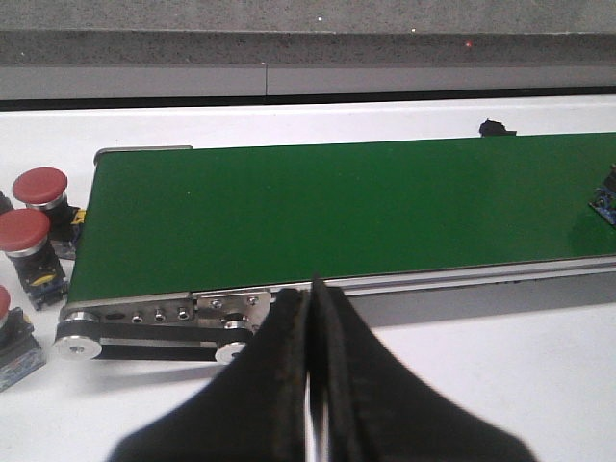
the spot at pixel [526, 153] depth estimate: 0.45 meters
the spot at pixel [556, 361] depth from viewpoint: 0.37 meters
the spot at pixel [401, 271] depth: 0.34 meters
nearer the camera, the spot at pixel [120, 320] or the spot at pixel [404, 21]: the spot at pixel [120, 320]
